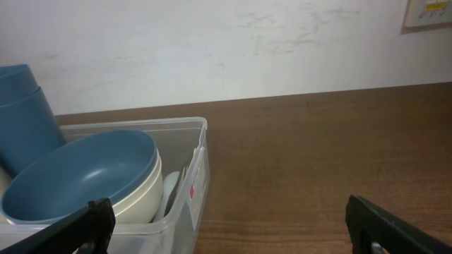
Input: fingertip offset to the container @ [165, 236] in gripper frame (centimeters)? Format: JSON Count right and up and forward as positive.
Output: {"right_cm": -4.6, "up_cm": -8.2, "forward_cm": 5.4}
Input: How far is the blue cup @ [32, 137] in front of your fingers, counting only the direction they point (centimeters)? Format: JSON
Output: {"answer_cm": 19.0}
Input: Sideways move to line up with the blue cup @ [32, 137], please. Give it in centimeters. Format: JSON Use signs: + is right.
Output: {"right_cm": -25.3}
